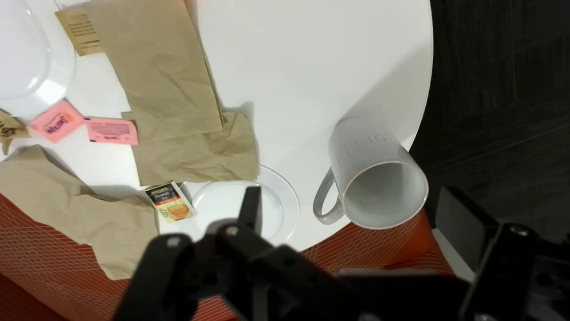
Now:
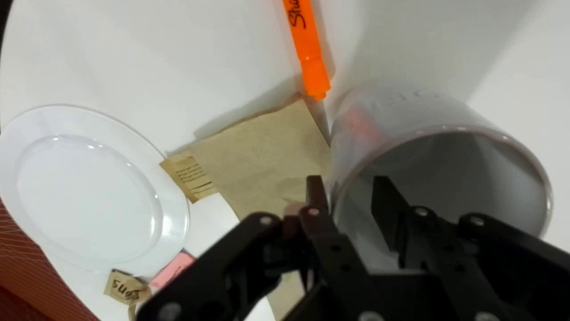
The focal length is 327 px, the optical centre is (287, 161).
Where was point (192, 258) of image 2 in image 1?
[73, 109]
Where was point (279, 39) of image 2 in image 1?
out of view
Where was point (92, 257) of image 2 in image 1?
out of view
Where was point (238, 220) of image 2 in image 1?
[118, 80]
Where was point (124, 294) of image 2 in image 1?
[1, 129]
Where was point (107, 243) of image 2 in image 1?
out of view
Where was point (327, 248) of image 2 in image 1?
on the gripper
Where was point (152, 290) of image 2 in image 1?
[30, 133]
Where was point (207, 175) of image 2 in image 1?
[96, 33]
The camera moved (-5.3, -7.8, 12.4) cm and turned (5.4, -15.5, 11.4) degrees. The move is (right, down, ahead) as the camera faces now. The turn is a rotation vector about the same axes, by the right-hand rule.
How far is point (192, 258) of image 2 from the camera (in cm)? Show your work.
In image 1: (73, 109)
Lens distortion: small
Corrected for the turn = (73, 109) rotated by (-5.4, 15.5, -11.4) degrees = (181, 174)
Shift in y = 174 - 258 = -84 px
Pixels from centre = 174 - 161 = 13 px
Depth = (focal length * move down - pixels from centre * move ahead) / shift = (327 * (-7.8) - 13 * 12.4) / (-84) = (-2550.6 - 161.2) / (-84) = -2711.8 / (-84) = 32.3 cm
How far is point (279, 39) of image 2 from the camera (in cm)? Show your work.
In image 1: out of view, so can't triangulate
Depth by eye ≈ 22.3 cm
